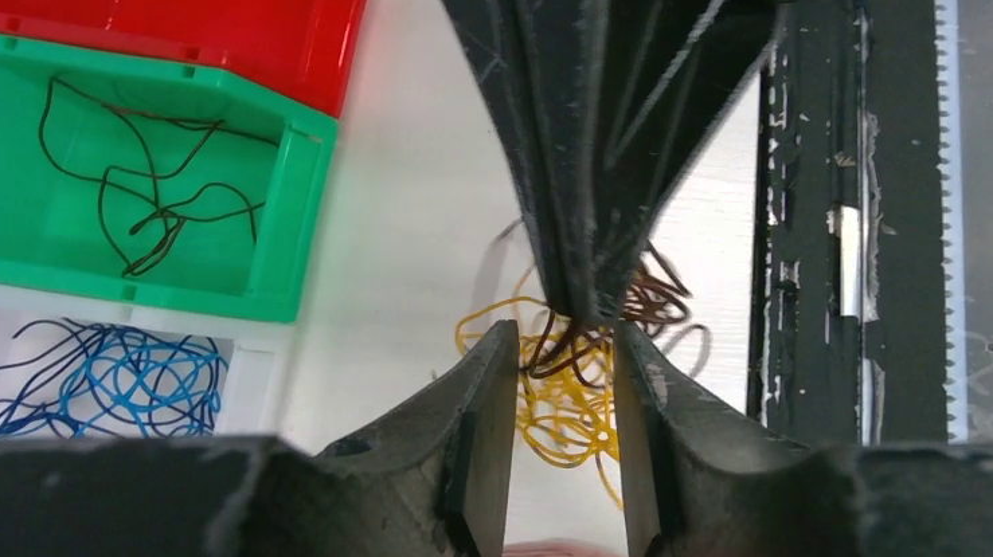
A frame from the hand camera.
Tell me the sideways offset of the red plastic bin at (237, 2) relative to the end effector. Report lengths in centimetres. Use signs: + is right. -21.3
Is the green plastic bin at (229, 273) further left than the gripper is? yep
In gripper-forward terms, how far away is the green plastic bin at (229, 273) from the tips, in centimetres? 13.2
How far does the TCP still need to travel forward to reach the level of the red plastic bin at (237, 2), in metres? 0.286
